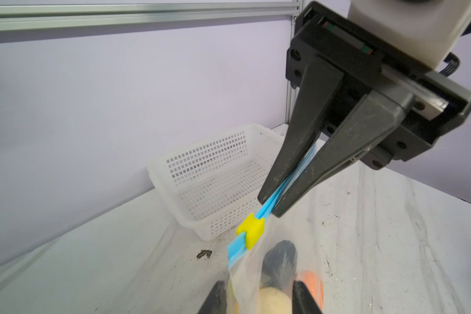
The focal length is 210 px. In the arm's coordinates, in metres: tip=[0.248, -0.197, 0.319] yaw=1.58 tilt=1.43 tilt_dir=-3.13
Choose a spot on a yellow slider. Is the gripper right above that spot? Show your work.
Yellow slider: pixel (250, 229)
Where the gripper would land: below the picture
Error right in the picture: about -0.004 m
Error up in the picture: about 0.027 m
Picture right, in the arm's axes = (cos(yaw), sin(yaw)) = (cos(1.58), sin(1.58)) = (-0.009, 1.000)
Picture up, in the arm's axes = (-sin(yaw), cos(yaw)) = (-1.000, -0.009)
Move = error right * picture right + error up * picture up = -0.004 * (-0.009, 1.000) + 0.027 * (-1.000, -0.009) = (-0.027, -0.004) m
Goal = tip + move = (0.248, -0.197) + (-0.027, -0.004) = (0.221, -0.201) m
Length of the move = sqrt((-0.027)^2 + (-0.004)^2) = 0.027 m
Lined up (within 0.02 m)? 0.027 >= 0.02, so no
